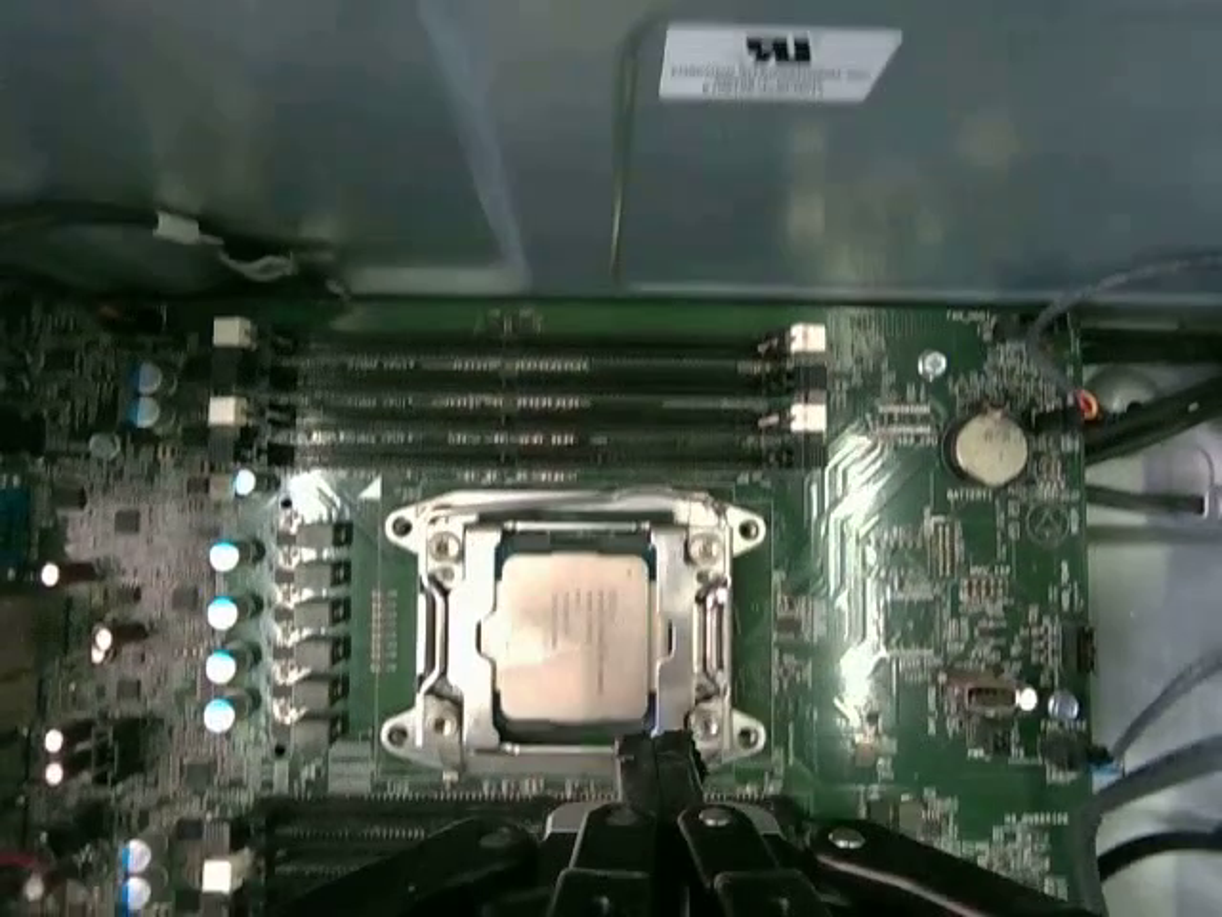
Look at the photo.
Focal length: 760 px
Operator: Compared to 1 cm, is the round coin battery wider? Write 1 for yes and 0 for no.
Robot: 1
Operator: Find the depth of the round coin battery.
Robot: 20.5 cm
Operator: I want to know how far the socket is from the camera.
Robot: 19.7 cm
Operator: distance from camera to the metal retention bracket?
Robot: 20.1 cm
